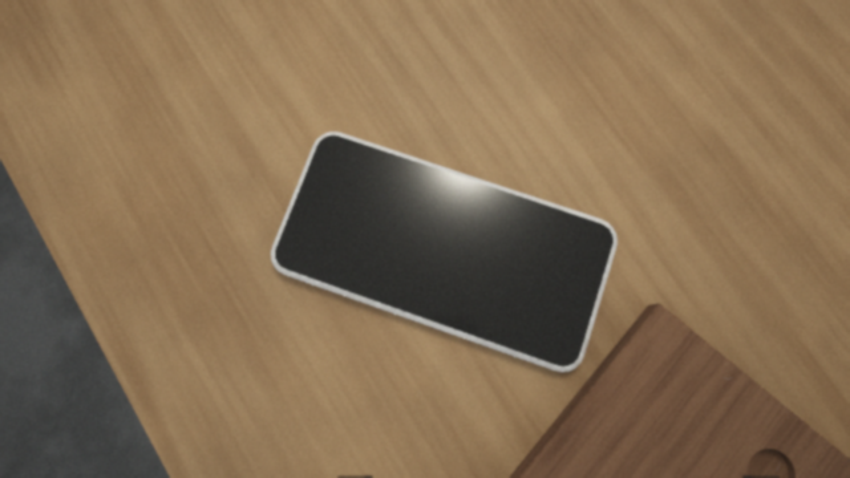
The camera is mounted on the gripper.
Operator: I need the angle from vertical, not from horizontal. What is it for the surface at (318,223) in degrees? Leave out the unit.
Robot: 90
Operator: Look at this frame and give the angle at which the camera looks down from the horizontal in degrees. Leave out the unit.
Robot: 80
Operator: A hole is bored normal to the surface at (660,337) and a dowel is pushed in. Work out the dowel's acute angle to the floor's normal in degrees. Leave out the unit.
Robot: 0
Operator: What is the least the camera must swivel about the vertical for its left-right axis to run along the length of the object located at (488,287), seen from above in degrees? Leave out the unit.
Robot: 19
